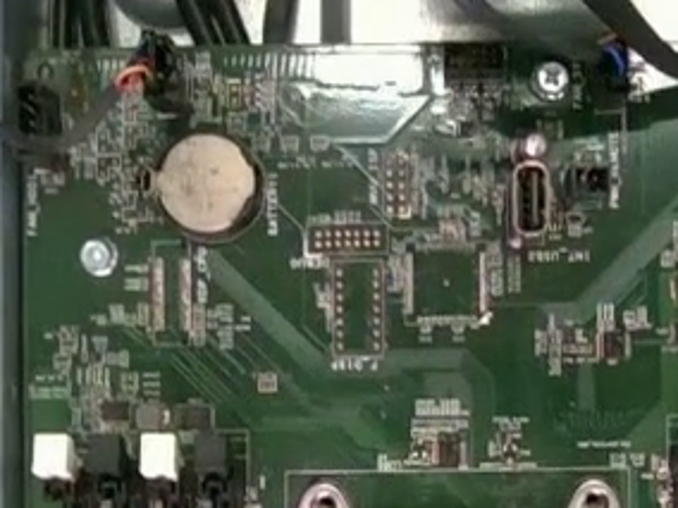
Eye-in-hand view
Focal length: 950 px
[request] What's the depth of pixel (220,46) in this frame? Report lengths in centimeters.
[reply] 20.9
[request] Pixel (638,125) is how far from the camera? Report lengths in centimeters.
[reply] 19.8
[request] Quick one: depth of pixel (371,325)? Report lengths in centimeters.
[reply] 19.8
